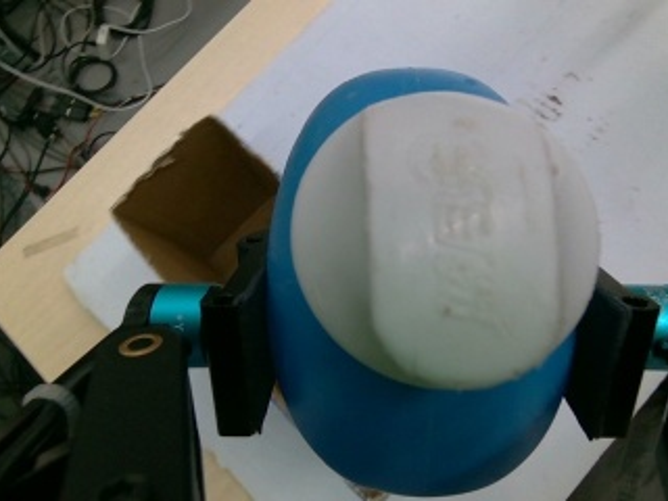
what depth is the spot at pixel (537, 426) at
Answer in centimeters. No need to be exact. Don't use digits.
Eight centimetres

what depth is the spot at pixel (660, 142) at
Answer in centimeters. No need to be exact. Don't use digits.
Forty-three centimetres

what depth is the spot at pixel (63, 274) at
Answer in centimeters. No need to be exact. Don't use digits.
Fifty centimetres

